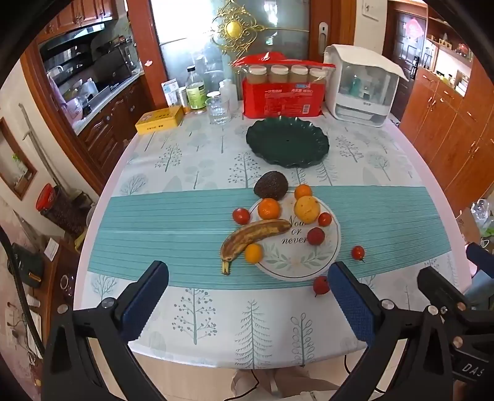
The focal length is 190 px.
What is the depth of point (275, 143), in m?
0.520
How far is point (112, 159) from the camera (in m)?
1.312
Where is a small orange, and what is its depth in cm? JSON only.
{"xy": [268, 208], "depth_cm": 36.5}
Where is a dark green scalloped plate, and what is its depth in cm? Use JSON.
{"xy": [289, 142], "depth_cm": 51.9}
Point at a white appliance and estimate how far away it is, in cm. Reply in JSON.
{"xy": [362, 84], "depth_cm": 46.5}
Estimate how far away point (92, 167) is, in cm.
101.7
